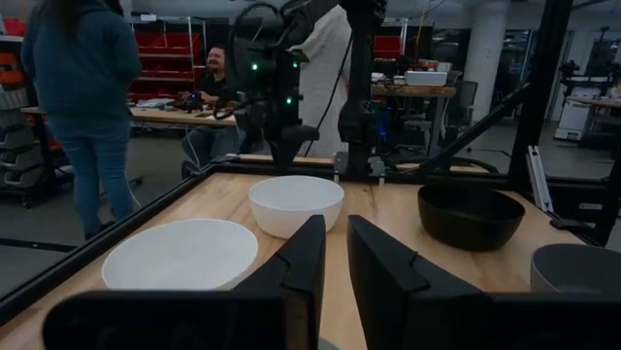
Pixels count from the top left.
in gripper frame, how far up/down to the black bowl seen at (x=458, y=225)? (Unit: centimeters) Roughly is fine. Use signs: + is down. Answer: +17
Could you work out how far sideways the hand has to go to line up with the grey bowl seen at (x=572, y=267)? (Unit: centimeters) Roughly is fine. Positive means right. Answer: +30
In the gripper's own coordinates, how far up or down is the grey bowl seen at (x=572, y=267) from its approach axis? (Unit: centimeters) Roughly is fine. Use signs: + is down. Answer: +17
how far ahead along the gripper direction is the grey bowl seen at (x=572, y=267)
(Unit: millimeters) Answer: 218
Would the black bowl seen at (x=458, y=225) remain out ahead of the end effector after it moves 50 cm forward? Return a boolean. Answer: False
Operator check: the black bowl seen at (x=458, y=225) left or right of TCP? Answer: right
